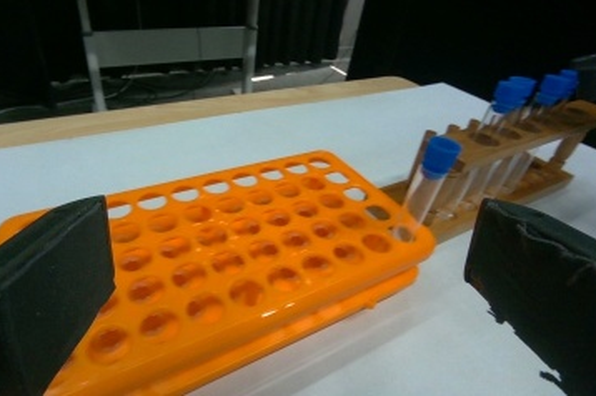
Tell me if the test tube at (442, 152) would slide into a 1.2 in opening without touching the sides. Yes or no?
Yes.
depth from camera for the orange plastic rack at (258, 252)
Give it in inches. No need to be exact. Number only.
8
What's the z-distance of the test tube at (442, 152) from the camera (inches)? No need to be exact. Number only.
7
